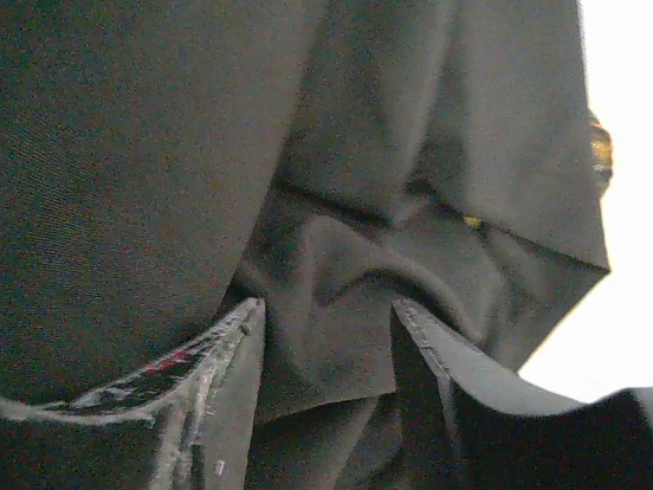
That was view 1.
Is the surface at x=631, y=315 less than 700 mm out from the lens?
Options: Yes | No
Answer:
Yes
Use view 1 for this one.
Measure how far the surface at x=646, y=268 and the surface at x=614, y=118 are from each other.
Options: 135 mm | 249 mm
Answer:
135 mm
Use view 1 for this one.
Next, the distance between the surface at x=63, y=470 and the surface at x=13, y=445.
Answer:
8 mm
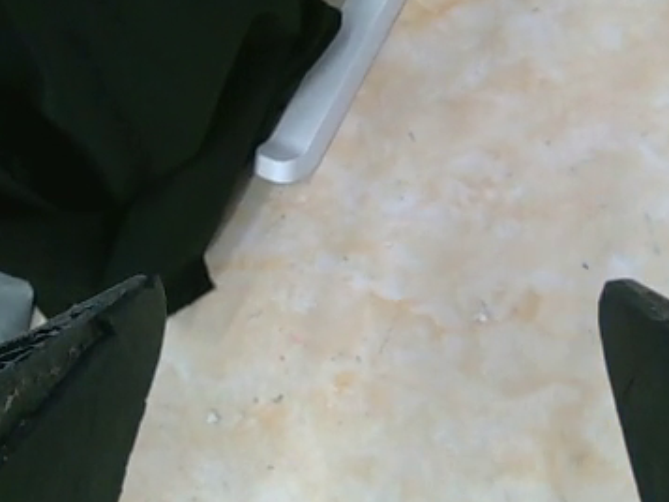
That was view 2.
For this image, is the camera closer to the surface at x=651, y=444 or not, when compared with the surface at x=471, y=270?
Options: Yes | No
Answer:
Yes
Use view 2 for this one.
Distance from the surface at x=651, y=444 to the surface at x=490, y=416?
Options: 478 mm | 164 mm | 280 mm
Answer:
280 mm
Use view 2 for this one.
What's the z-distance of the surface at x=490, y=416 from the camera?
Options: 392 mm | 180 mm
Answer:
392 mm
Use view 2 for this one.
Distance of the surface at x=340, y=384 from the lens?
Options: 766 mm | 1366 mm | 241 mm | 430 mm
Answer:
430 mm
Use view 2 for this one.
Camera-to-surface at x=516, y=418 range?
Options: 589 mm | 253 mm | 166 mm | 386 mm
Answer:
386 mm
